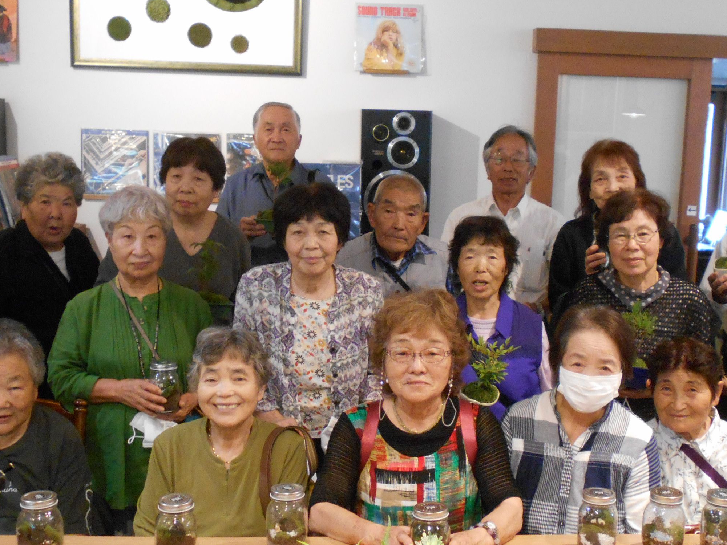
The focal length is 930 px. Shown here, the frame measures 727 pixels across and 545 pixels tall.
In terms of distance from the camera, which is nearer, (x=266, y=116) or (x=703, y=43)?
(x=266, y=116)

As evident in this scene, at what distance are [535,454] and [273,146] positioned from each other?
2241 millimetres

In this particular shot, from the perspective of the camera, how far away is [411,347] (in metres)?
2.28

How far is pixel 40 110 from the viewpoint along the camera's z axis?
5.02 m

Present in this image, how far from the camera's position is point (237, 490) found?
2.36m

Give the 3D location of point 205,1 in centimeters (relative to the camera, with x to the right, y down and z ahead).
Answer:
(-82, -140, 496)

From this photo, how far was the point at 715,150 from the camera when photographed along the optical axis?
9.64 metres

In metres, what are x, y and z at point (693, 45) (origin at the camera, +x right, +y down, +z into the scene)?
(1.76, -1.21, 4.95)

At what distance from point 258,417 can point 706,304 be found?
1.51 metres

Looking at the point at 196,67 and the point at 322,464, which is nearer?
the point at 322,464

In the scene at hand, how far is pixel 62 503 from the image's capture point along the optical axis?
243 cm

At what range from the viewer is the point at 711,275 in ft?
11.8

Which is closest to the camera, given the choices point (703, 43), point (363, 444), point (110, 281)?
point (363, 444)

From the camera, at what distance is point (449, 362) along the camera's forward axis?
2307 mm

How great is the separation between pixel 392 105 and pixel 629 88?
4.24ft

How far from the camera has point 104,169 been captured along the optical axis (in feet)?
16.5

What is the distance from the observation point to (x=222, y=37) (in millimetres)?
4980

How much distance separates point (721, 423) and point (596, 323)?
46cm

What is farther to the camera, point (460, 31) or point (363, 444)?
point (460, 31)

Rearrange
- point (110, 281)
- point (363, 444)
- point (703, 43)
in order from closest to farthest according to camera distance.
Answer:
point (363, 444)
point (110, 281)
point (703, 43)

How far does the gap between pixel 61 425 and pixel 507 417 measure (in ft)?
3.90

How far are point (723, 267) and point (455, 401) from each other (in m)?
1.63

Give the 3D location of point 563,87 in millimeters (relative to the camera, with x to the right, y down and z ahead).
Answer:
(1081, -995, 5032)
